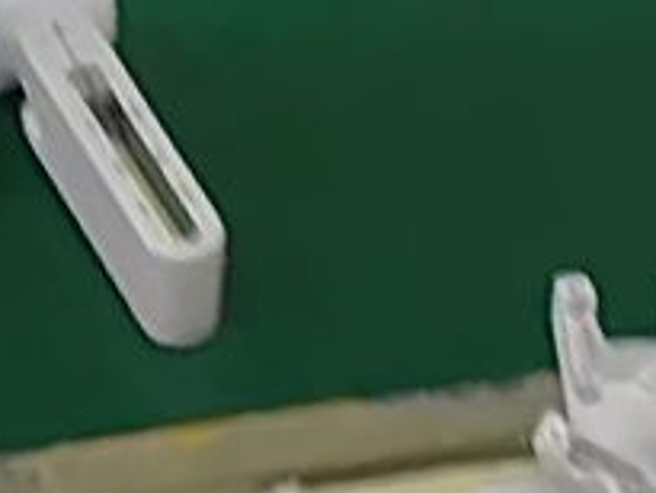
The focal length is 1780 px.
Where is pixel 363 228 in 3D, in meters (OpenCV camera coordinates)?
(0.012, -0.006, 0.645)

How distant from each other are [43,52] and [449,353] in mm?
199

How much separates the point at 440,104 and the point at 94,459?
26.1cm

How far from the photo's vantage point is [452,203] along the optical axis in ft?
2.172

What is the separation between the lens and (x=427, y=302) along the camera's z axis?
2.116 feet

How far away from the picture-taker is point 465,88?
68.6 cm

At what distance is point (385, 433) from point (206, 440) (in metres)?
0.047

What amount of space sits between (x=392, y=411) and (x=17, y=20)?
0.540ft

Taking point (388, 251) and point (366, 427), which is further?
point (388, 251)

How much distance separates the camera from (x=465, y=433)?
0.465 metres

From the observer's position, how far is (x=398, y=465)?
0.458 m

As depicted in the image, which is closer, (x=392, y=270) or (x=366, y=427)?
(x=366, y=427)

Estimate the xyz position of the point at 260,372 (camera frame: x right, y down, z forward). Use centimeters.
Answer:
(-2.3, 4.4, 62.2)

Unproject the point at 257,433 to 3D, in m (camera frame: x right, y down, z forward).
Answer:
(-0.019, 0.050, 0.473)

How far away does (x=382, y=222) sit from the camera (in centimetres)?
64.8

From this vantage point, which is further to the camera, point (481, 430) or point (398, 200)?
point (398, 200)

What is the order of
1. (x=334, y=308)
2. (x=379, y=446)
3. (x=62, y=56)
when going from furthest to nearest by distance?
(x=334, y=308)
(x=62, y=56)
(x=379, y=446)

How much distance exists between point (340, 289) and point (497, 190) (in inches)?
3.06

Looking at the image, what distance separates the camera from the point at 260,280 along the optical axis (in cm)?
63.3

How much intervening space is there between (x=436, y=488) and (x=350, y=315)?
19.4cm

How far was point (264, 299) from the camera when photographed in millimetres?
631

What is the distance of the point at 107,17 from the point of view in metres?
0.541

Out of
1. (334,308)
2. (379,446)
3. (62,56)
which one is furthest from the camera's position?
(334,308)
